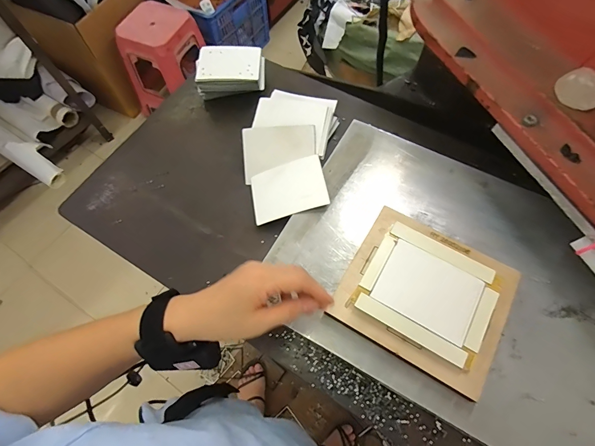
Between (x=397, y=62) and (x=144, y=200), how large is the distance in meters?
0.807

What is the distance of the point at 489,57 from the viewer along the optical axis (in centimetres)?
43.5

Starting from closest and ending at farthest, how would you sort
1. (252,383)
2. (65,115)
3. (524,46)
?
(524,46) → (252,383) → (65,115)

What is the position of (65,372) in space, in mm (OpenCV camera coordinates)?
(-211, 136, 303)

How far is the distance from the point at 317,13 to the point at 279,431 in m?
1.173

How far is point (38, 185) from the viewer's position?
1609mm

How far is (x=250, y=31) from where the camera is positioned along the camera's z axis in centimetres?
193.6

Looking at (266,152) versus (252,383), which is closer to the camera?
(266,152)

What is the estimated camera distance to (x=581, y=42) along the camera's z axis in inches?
15.11

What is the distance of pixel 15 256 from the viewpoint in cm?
153.2

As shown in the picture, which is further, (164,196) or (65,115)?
(65,115)

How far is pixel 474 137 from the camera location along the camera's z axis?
0.583m

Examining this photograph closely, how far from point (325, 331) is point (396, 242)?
0.136m

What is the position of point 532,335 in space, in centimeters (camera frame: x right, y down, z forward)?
(26.9, 12.9, 38.2)

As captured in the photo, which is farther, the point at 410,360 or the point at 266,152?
the point at 266,152

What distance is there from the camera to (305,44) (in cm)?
121.2

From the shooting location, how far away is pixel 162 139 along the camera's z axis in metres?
0.568

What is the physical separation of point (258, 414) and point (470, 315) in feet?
0.959

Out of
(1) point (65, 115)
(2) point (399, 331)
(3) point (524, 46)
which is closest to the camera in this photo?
(2) point (399, 331)

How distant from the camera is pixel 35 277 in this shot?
4.920 ft

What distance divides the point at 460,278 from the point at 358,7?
993 mm

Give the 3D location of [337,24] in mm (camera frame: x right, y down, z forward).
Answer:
(119, -592, 995)

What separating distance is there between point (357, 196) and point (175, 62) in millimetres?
1482
